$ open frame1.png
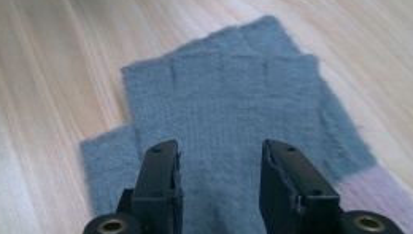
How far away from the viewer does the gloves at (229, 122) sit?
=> Somewhere near 6.1in.
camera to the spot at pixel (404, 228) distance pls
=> Estimated at 6.1in.
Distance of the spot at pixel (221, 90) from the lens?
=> Somewhere near 6.3in.
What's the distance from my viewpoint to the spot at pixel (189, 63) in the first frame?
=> That's 6.6in.
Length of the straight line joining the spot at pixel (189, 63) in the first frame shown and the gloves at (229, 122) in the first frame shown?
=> Somewhere around 1.4in.
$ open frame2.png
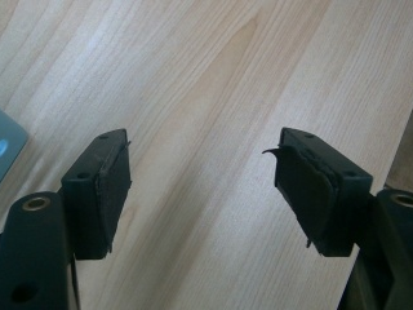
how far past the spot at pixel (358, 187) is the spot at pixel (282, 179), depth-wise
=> That's about 1.4in.
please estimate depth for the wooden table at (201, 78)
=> Roughly 6.7in.
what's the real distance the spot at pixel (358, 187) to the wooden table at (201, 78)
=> The distance is about 4.6in.
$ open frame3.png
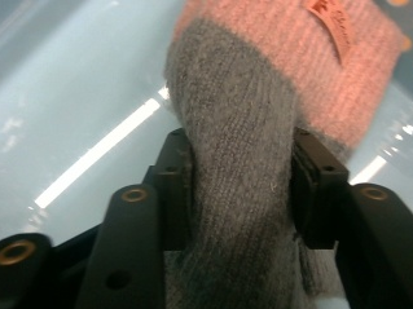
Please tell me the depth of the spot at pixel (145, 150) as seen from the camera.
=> 5.3in, roughly.
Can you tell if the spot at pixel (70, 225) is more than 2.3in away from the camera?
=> yes
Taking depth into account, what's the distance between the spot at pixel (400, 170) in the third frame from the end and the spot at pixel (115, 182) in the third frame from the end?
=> It comes to 5.4in.
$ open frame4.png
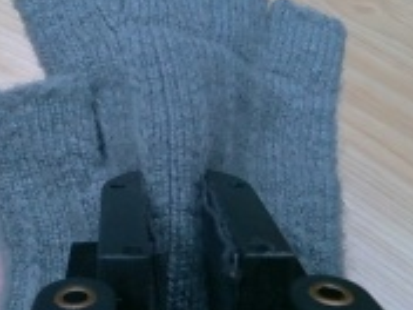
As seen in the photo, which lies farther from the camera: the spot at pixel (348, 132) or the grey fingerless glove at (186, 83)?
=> The spot at pixel (348, 132), it's more distant.
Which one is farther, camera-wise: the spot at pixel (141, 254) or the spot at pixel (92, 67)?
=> The spot at pixel (92, 67), by depth.
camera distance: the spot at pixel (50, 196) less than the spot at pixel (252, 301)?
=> no
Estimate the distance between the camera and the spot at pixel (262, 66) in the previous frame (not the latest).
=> Depth: 3.5in.
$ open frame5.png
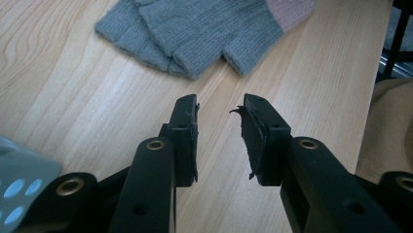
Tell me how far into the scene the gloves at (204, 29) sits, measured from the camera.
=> I'd say 6.6in.
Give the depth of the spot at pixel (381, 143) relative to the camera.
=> I'd say 7.5in.
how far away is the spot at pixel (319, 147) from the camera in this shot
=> Around 2.9in.
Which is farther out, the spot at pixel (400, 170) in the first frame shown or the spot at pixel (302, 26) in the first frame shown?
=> The spot at pixel (302, 26) in the first frame shown is the more distant one.
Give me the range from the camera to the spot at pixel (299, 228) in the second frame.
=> It's 6.4in away.
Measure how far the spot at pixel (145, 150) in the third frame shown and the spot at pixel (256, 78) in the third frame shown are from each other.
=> I get 2.7in.
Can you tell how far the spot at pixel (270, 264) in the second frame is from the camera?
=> The camera is 6.1in from the spot at pixel (270, 264) in the second frame.
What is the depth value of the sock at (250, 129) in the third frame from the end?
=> 3.3in or so.
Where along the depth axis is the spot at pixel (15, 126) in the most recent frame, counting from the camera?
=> Approximately 5.6in.
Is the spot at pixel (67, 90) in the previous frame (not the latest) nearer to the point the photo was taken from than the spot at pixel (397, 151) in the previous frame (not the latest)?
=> yes
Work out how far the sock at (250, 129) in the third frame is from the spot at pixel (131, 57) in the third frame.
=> Best guess: 3.3in.
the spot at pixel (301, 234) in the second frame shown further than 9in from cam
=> no
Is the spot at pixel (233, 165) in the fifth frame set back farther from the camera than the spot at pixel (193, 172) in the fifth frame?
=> yes
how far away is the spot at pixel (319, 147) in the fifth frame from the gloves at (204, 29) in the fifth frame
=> Roughly 5.1in.
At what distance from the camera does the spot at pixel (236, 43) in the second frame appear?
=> Its depth is about 7.0in.
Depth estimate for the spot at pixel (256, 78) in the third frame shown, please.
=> About 3.5in from the camera.
